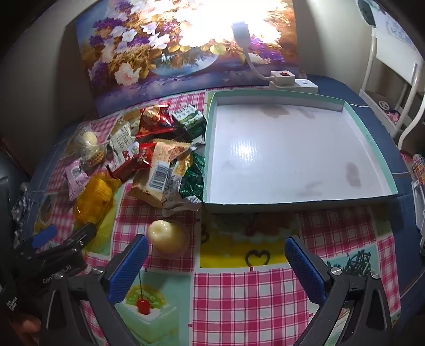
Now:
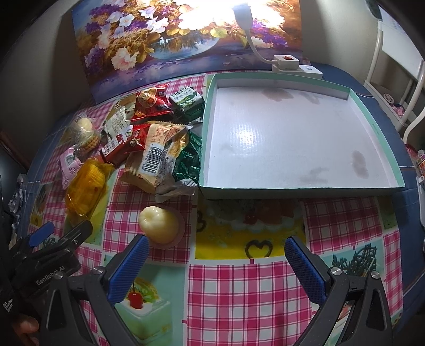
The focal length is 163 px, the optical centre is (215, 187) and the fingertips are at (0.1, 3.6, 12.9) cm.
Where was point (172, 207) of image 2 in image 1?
[178, 221]
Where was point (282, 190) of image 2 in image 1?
[279, 204]
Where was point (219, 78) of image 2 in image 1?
[219, 96]
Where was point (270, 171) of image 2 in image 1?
[268, 187]
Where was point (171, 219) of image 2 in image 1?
[178, 231]
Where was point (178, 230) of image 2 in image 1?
[184, 242]
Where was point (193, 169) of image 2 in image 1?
[197, 187]
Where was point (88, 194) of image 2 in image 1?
[96, 207]
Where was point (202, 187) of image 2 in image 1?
[206, 203]
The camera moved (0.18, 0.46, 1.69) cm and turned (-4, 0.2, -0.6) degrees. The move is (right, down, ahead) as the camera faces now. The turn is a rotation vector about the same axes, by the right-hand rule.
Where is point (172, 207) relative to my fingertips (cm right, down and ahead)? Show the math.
Match in image 1: (178, 221)
Lens distortion: small
Without the rotation = (178, 221) rotated by (4, -0.2, 0.6) degrees = (178, 209)
Parallax in x = 178 - 172 = 6 px, too small to triangulate
Depth: about 17.8 cm
Right of the camera: about -4.8 cm
Down from the camera: about 2.3 cm
Offset = (right, down, depth) - fingertips = (-4.8, 2.3, 17.8) - (0.1, 3.6, 12.9) = (-4.9, -1.3, 4.9) cm
Is that point where the fingertips would close? no
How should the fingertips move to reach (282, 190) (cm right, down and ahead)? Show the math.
Match in image 1: (279, 204)
Lens distortion: small
Without the rotation = (279, 204) rotated by (4, -0.2, 0.6) degrees = (278, 193)
Parallax in x = 278 - 282 = -4 px, too small to triangulate
Depth: about 14.0 cm
Right of the camera: about 6.1 cm
Down from the camera: about 0.3 cm
Offset = (right, down, depth) - fingertips = (6.1, 0.3, 14.0) - (0.1, 3.6, 12.9) = (6.0, -3.3, 1.1) cm
Is that point where the fingertips would close? no
